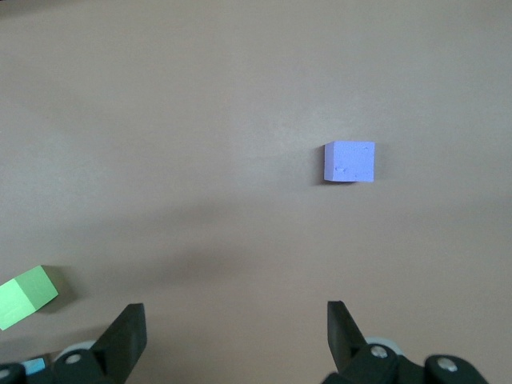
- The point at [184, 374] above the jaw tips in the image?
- No.
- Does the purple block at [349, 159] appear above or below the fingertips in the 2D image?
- The purple block at [349, 159] appears above the fingertips in the 2D image.
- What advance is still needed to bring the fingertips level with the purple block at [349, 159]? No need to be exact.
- About 30 centimeters along the axis.
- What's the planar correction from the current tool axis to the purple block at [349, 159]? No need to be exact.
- It's 15 centimeters to the right and 7 centimeters up in the gripper's frame.
